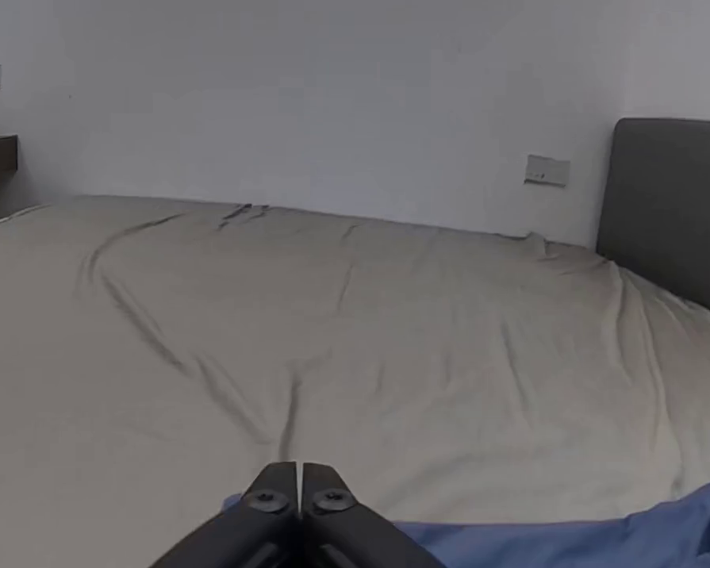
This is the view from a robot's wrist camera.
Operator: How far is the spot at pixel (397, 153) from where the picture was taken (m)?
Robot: 1.47
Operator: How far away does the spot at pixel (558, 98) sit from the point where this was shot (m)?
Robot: 1.43
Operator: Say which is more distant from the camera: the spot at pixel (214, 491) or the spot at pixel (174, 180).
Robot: spot at pixel (174, 180)
